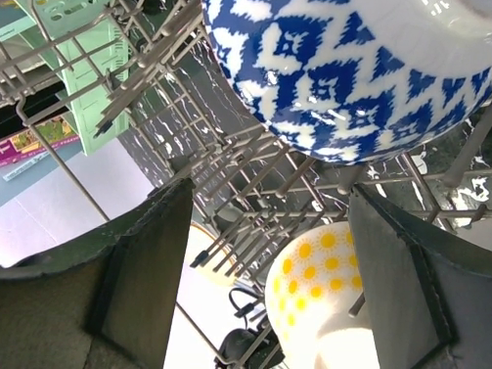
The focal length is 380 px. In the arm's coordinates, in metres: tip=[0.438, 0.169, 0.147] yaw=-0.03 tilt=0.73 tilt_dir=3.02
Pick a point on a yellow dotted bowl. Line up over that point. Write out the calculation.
Yellow dotted bowl: at (314, 280)
Where the gripper would land: (425, 44)
Gap right in the image ~ 0.016 m, ignoring height (the point only appears left of the landing spot because of the viewpoint)
Gap up in the image ~ -0.093 m
Image right, in the arm's axes = (cos(yaw), sin(yaw)) = (cos(-0.03), sin(-0.03)) = (1.000, -0.030)
Image up, in the arm's axes = (-sin(yaw), cos(yaw)) = (0.030, 1.000)
Move = gap right * image right + gap up * image up = 0.016 * (1.000, -0.030) + (-0.093) * (0.030, 1.000) = (0.013, -0.093) m
New position = tip + move = (0.438, 0.169) + (0.013, -0.093) = (0.451, 0.076) m
Distance to move = sqrt(0.013**2 + (-0.093)**2) = 0.094 m
Lined up already (within 0.02 m)? 0.094 >= 0.02, so no
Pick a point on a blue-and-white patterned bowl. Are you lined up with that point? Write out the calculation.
Blue-and-white patterned bowl: at (362, 19)
Where the gripper would land: (425, 44)
Gap right in the image ~ 0.020 m, ignoring height (the point only appears left of the landing spot because of the viewpoint)
Gap up in the image ~ 0.074 m
Image right, in the arm's axes = (cos(yaw), sin(yaw)) = (cos(-0.03), sin(-0.03)) = (1.000, -0.030)
Image up, in the arm's axes = (-sin(yaw), cos(yaw)) = (0.030, 1.000)
Move = gap right * image right + gap up * image up = 0.020 * (1.000, -0.030) + 0.074 * (0.030, 1.000) = (0.022, 0.073) m
New position = tip + move = (0.438, 0.169) + (0.022, 0.073) = (0.460, 0.242) m
Distance to move = sqrt(0.022**2 + 0.073**2) = 0.076 m
Lined up (within 0.02 m)? 0.076 >= 0.02, so no
